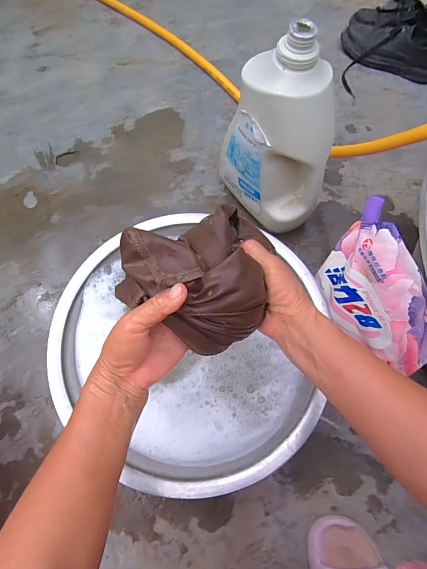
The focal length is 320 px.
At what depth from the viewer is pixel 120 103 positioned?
2.629 ft

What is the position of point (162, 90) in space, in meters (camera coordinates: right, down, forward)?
(-0.131, -0.495, 0.820)

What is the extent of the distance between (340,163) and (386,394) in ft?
2.043

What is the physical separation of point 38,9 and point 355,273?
116.6 cm

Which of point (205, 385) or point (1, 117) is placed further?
point (1, 117)

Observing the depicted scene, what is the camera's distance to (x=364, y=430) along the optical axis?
0.262 m

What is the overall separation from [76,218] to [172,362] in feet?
1.614

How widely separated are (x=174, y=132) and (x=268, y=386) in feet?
2.024

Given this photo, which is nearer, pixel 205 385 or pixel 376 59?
pixel 205 385

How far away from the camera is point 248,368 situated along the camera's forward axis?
1.620ft

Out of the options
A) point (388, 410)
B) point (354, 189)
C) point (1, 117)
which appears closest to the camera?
point (388, 410)

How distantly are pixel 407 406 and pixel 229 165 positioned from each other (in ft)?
1.663

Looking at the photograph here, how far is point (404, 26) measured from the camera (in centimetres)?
78.1

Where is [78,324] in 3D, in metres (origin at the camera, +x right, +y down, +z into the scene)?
(-0.199, 0.059, 0.474)

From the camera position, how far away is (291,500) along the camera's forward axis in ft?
1.608

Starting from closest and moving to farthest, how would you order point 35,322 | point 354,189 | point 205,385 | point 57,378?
point 57,378
point 205,385
point 35,322
point 354,189

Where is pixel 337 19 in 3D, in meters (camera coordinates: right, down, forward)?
(0.359, -0.771, 0.935)

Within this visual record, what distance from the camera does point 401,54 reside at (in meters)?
0.797

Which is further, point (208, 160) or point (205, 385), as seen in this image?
point (208, 160)

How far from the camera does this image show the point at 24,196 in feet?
2.300

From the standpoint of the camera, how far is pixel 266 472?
0.389 metres

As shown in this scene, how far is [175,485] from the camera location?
37.6cm

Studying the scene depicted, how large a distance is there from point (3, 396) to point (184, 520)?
13.91 inches
